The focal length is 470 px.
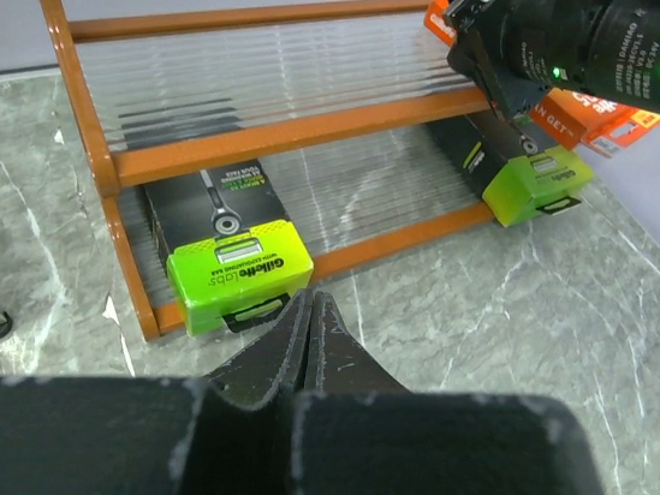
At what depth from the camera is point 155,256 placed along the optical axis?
41.3 cm

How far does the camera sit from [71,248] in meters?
0.41

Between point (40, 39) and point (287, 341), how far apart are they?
1.822 feet

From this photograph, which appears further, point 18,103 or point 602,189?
point 602,189

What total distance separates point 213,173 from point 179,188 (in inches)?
1.18

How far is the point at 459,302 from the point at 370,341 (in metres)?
0.11

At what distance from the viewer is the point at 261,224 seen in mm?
369

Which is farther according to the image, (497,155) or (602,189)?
(602,189)

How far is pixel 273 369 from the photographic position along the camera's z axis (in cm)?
8.4

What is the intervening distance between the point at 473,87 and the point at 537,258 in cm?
22.6

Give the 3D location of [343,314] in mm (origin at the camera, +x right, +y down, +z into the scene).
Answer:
(12, 61, 431)

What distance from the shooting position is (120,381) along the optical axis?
0.03 m

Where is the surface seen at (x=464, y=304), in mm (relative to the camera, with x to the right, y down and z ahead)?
(133, 57, 465)

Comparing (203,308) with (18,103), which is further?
(18,103)

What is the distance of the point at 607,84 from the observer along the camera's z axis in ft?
0.72

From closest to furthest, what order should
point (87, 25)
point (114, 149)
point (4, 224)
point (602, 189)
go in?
point (114, 149), point (87, 25), point (4, 224), point (602, 189)

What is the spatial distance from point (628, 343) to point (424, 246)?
0.24m

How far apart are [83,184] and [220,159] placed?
22.1 cm

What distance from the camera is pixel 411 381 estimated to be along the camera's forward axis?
41.1cm

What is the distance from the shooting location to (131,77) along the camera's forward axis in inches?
12.72

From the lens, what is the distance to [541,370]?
44.5cm

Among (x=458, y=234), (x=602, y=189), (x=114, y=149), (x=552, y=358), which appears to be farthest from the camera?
(x=602, y=189)

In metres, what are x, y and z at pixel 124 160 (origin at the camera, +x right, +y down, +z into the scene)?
(-0.119, -0.051, 0.273)
